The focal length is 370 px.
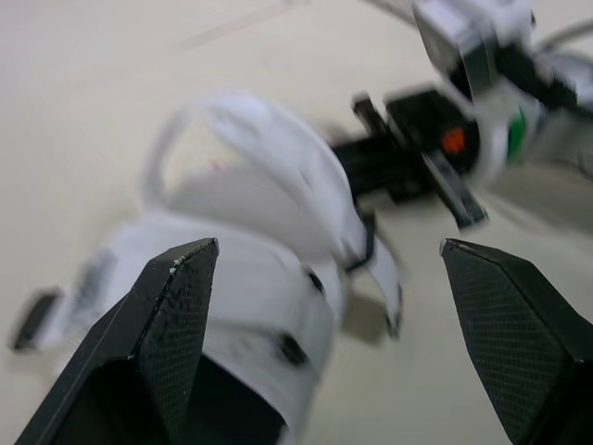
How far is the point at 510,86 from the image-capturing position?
0.512 feet

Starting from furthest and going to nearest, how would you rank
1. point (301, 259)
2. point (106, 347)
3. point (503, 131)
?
point (503, 131), point (301, 259), point (106, 347)

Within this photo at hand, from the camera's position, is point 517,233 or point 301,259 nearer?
point 301,259

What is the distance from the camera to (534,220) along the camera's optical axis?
0.771 ft

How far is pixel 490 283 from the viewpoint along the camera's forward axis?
79 millimetres

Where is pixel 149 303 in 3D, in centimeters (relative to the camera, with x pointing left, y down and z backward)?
(2.7, 1.4, -6.5)

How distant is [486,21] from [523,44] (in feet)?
0.065

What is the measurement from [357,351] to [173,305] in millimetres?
115

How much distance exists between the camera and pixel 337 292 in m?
0.134

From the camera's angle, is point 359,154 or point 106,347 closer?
point 106,347

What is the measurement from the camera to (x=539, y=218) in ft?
0.775

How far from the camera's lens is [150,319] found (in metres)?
0.062

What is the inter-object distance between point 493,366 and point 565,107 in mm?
121

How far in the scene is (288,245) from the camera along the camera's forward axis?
0.141 meters

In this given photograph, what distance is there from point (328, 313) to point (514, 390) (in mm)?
67

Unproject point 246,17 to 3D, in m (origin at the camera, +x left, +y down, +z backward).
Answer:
(0.053, -0.213, -0.372)

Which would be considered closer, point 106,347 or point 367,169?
point 106,347

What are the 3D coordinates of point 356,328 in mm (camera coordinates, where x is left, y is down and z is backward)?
(-28, 50, -175)

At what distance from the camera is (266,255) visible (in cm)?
13.1

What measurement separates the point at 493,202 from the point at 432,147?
0.086 m

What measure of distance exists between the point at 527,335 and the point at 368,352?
105mm

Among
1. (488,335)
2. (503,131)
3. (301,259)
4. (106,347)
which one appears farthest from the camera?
(503,131)

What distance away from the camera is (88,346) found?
6.0 cm
